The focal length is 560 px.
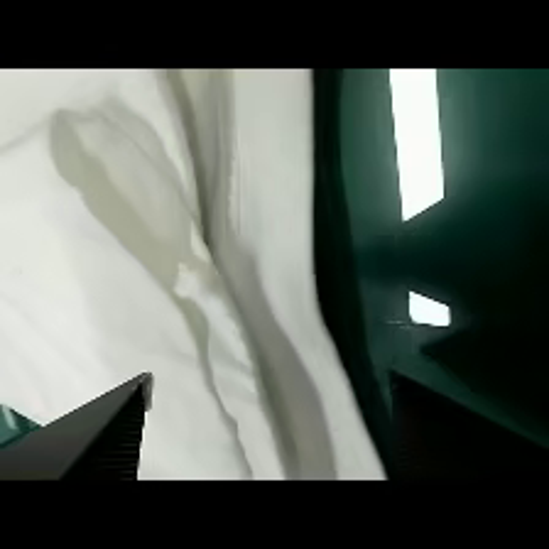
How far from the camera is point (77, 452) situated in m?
0.119

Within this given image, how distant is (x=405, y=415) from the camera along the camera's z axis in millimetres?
162

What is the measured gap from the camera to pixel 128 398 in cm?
14.8

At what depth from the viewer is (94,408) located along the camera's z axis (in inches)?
5.46

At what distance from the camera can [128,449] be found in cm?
15.3
